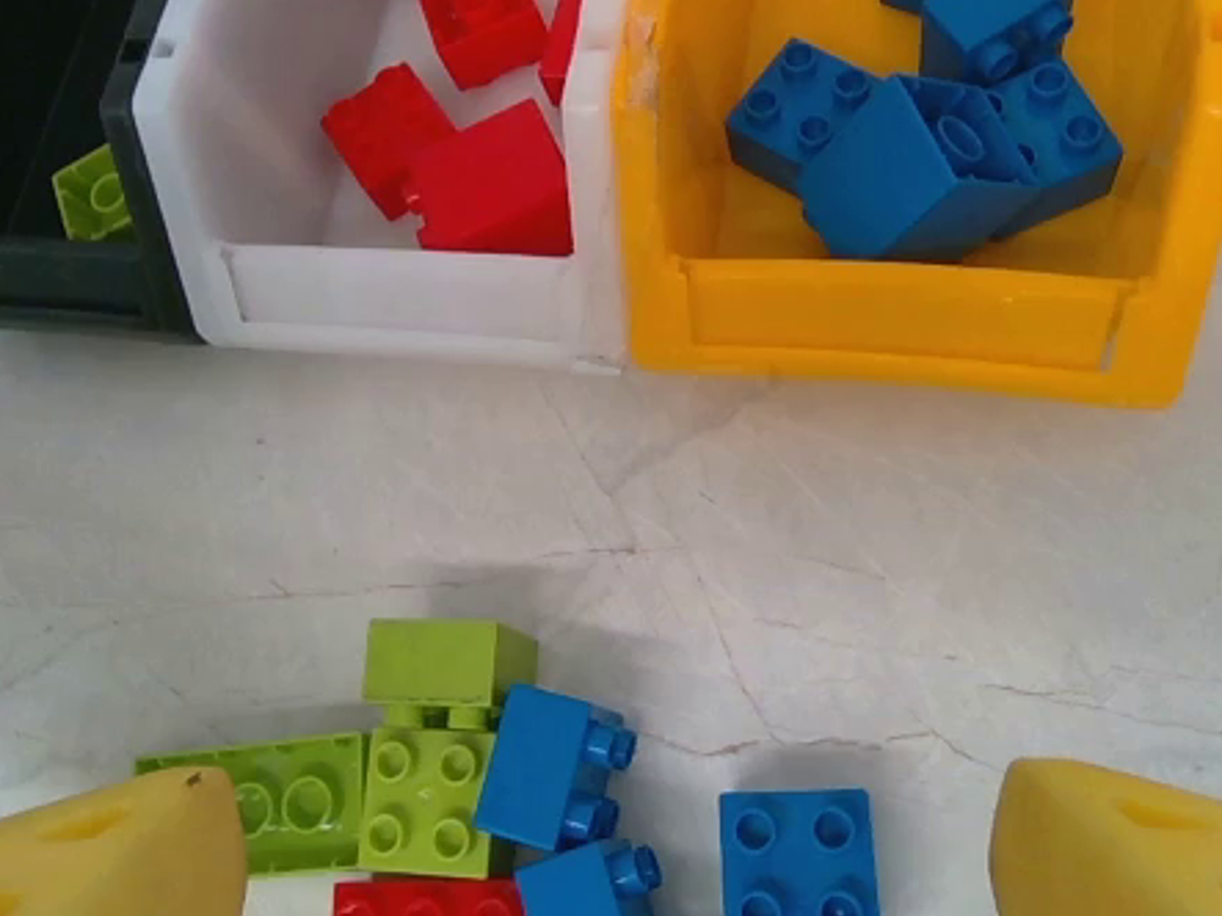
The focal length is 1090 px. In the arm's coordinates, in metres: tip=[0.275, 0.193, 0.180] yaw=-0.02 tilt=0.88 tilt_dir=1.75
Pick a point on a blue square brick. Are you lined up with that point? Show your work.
Blue square brick: at (798, 867)
Going straight down, the gripper lands at: (776, 843)
Offset right in the picture ~ 0.004 m
Offset up in the picture ~ -0.005 m
Picture right, in the arm's axes = (cos(yaw), sin(yaw)) = (cos(-0.02), sin(-0.02)) = (1.000, -0.020)
Picture up, in the arm's axes = (-sin(yaw), cos(yaw)) = (0.020, 1.000)
Move = offset right * picture right + offset up * picture up = 0.004 * (1.000, -0.020) + (-0.005) * (0.020, 1.000) = (0.004, -0.005) m
New position = tip + move = (0.275, 0.193) + (0.004, -0.005) = (0.279, 0.188) m
Distance to move = sqrt(0.004**2 + (-0.005)**2) = 0.006 m
Lined up (within 0.02 m)? 0.006 < 0.02, so yes
